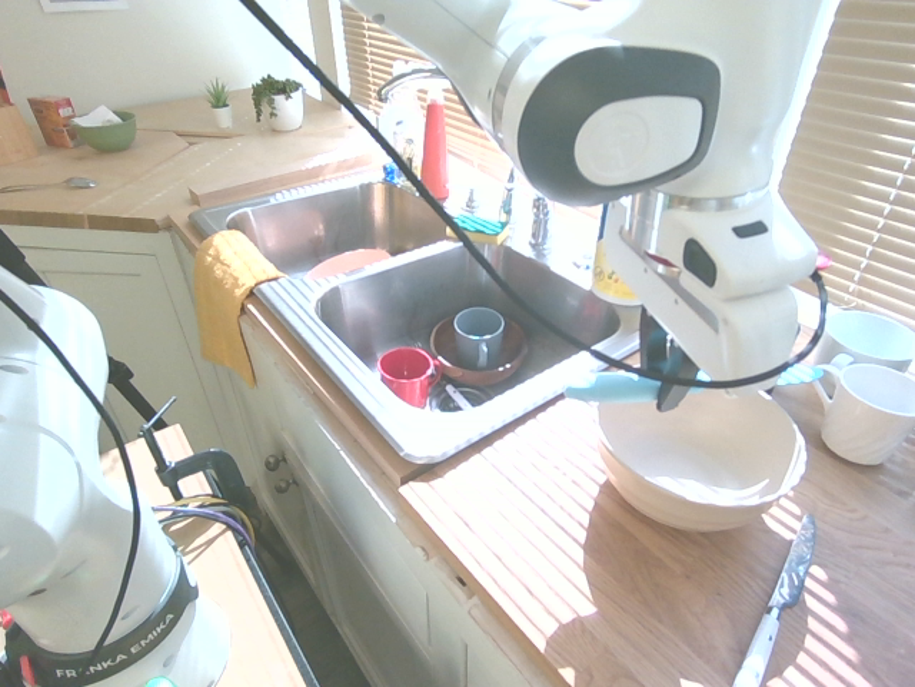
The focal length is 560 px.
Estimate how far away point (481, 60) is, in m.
0.366
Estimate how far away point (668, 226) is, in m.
0.361
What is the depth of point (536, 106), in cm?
29.1
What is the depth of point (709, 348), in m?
0.381
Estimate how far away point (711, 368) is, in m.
0.384
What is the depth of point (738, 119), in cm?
31.4
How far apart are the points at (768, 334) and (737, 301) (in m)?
0.029
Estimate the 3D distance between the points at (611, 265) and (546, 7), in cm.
22.0
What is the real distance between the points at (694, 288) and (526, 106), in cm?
16.3
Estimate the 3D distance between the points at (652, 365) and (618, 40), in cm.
28.6
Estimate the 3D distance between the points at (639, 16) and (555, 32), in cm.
4.5
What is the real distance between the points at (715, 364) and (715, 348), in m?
0.011
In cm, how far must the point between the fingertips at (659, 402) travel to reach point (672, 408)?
1.7
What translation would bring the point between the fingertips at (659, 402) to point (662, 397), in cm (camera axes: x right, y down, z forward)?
-1.0, -0.8, -3.3
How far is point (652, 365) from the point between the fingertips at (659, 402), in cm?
4.3
